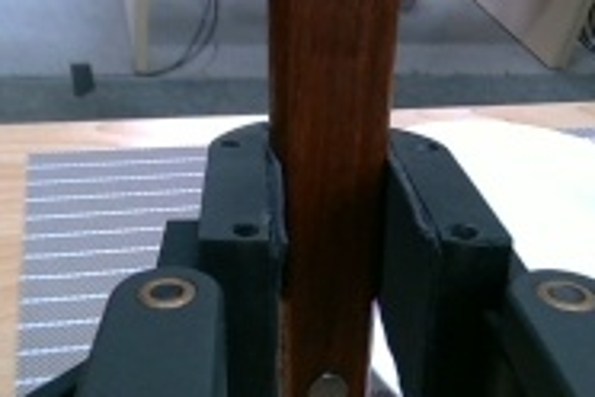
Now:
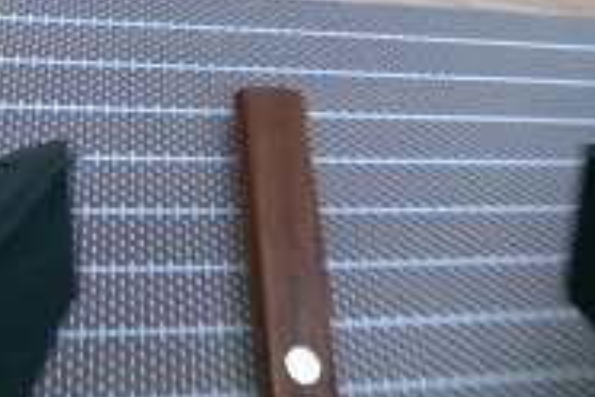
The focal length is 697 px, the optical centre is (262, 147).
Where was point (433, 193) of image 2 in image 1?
hidden
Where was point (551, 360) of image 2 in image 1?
hidden
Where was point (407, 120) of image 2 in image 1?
hidden
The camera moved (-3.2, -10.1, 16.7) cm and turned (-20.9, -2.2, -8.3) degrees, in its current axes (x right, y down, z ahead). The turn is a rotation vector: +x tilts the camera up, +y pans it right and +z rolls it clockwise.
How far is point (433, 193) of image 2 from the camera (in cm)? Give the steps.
Same point in image 1: hidden, so can't triangulate
Estimated depth ≈ 16.3 cm
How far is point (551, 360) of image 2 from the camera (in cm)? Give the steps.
Same point in image 1: hidden, so can't triangulate
Estimated depth ≈ 14.5 cm
